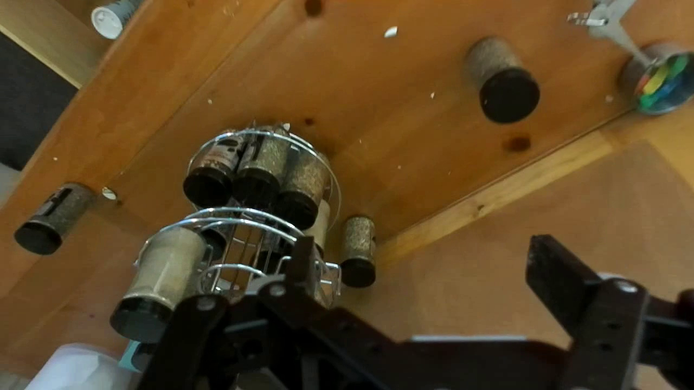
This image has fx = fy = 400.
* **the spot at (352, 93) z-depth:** 419 millimetres
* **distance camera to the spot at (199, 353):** 89 millimetres
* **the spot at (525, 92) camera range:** 314 millimetres
